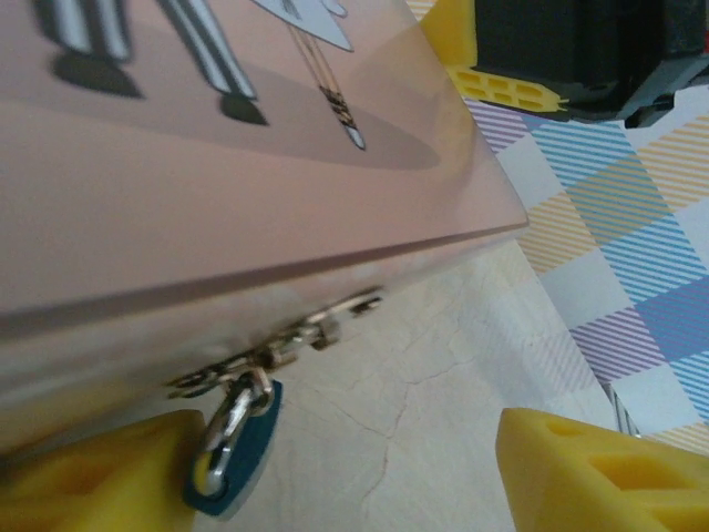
Where along the depth axis is the padlock near [242, 482], counting from the camera? (Unit: millimetres) 76 mm.
In the actual world, the padlock near [242, 482] is how far from the spot at [684, 293]? (Unit: millimetres) 638 mm.
Is the spot at [602, 139] further back in the scene than the spot at [408, 505]? Write 1 for yes and 0 for no. 1
The spot at [684, 293] is how far from the camera? (Unit: millimetres) 539 mm.
